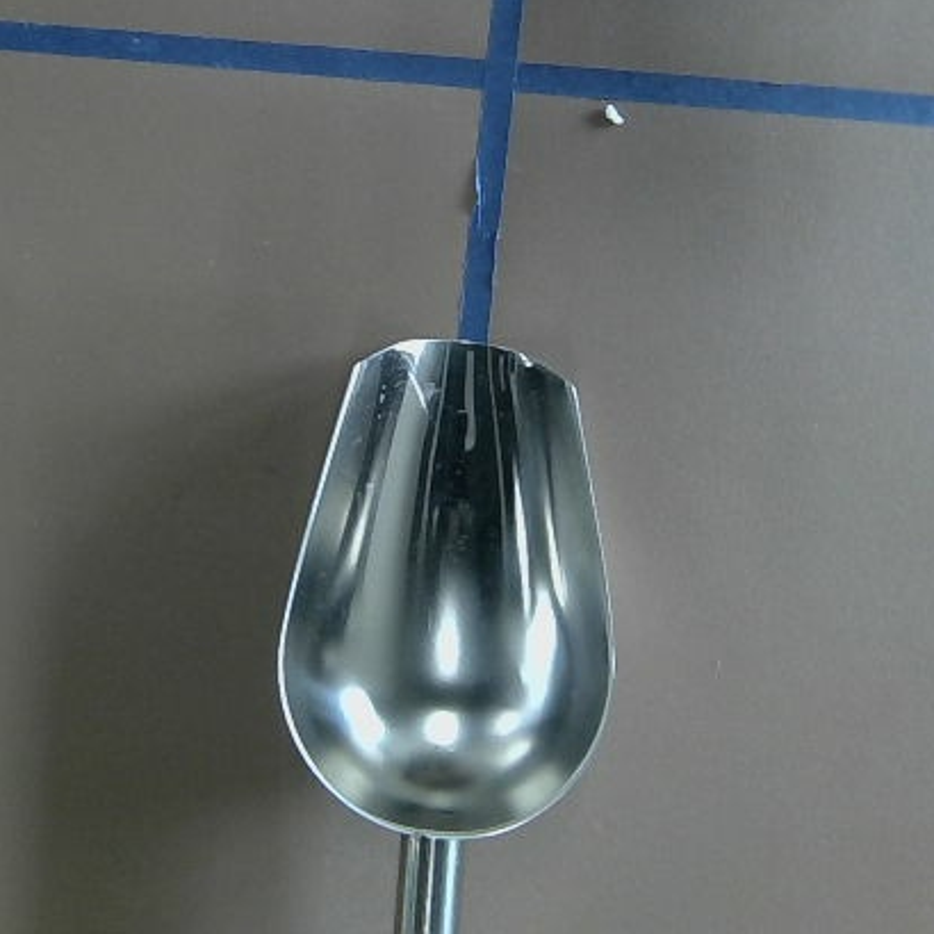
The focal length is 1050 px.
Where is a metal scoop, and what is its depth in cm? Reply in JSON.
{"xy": [445, 632], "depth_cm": 32.1}
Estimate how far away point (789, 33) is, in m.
0.34
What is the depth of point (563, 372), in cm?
34.8
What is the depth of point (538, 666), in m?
0.32
